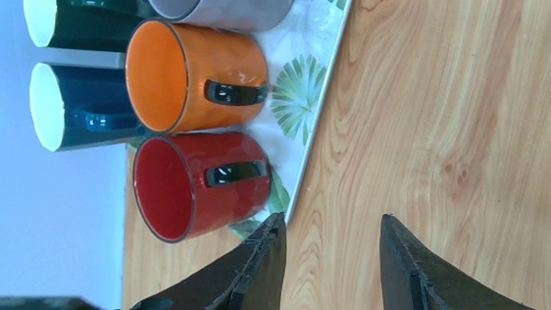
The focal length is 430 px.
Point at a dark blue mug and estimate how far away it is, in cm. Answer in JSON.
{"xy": [84, 117], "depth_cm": 37.3}
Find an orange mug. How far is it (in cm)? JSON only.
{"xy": [197, 68], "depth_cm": 30.6}
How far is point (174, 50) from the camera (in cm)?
35.0
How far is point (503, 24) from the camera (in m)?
0.254
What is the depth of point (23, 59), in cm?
45.5
